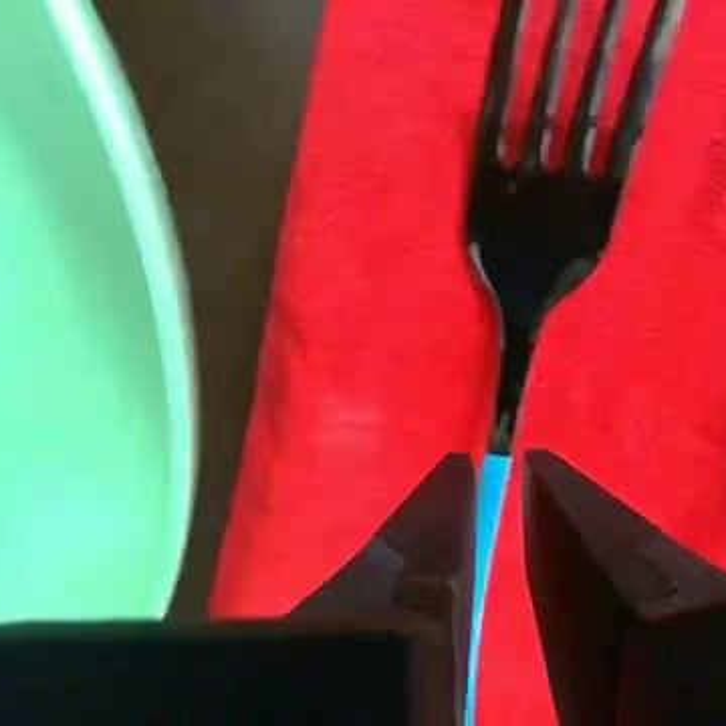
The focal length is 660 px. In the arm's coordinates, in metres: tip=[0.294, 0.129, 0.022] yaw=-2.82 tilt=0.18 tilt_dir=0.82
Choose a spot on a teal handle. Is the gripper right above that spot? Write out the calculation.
Teal handle: pixel (493, 482)
Spot straight below the gripper: (502, 420)
Gap right in the image ≈ -0.002 m
Gap up in the image ≈ -0.012 m
Image right, in the arm's axes = (cos(yaw), sin(yaw)) = (cos(-2.82), sin(-2.82)) = (-0.949, -0.316)
Image up, in the arm's axes = (-sin(yaw), cos(yaw)) = (0.316, -0.949)
Move = gap right * image right + gap up * image up = -0.002 * (-0.949, -0.316) + (-0.012) * (0.316, -0.949) = (-0.002, 0.012) m
New position = tip + move = (0.294, 0.129) + (-0.002, 0.012) = (0.292, 0.141) m
Length of the move = sqrt((-0.002)^2 + 0.012^2) = 0.012 m
Lined up (within 0.02 m)? 0.012 < 0.02, so yes
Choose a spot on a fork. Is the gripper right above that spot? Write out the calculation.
Fork: pixel (543, 200)
Spot straight below the gripper: (502, 420)
Gap right in the image ≈ 0.004 m
Gap up in the image ≈ 0.042 m
Image right, in the arm's axes = (cos(yaw), sin(yaw)) = (cos(-2.82), sin(-2.82)) = (-0.949, -0.316)
Image up, in the arm's axes = (-sin(yaw), cos(yaw)) = (0.316, -0.949)
Move = gap right * image right + gap up * image up = 0.004 * (-0.949, -0.316) + 0.042 * (0.316, -0.949) = (0.009, -0.041) m
New position = tip + move = (0.294, 0.129) + (0.009, -0.041) = (0.303, 0.088) m
Length of the move = sqrt(0.009^2 + (-0.041)^2) = 0.042 m
Lined up (within 0.02 m)? 0.042 >= 0.02, so no
